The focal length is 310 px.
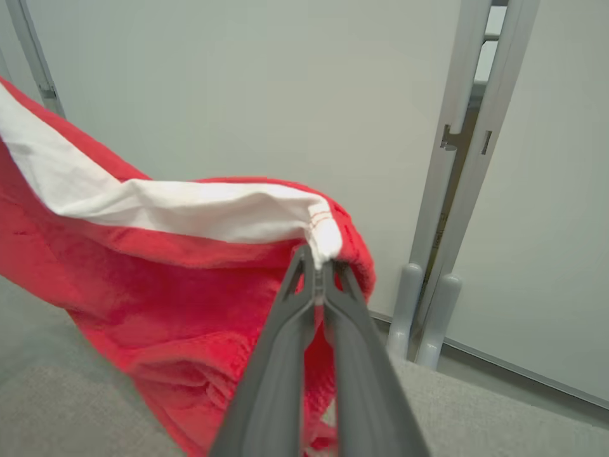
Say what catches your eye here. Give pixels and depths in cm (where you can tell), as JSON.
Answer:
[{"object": "grey upright post", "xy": [475, 182], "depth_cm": 46.7}, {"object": "red cloth", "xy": [111, 279]}]

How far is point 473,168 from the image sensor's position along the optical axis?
0.46 m

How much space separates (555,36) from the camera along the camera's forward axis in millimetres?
356

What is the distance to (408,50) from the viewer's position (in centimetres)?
43.5

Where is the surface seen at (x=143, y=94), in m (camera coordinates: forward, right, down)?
(0.653, -0.339, -0.281)

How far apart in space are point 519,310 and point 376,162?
1.147 feet

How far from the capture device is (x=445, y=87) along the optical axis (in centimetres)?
43.7

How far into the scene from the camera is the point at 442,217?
516 millimetres

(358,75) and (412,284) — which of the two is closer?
(358,75)

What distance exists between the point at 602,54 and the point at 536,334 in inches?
17.01

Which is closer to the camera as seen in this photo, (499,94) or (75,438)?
(75,438)

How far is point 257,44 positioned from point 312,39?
0.10 m

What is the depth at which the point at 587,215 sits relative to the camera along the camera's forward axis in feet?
1.38

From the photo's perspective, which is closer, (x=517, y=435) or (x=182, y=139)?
(x=517, y=435)

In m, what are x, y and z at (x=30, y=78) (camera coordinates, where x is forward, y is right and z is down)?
(0.764, -0.693, -0.379)

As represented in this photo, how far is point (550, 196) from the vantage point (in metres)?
0.43

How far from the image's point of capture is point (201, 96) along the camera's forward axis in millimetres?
600

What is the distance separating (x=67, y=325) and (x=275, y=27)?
1.629 feet
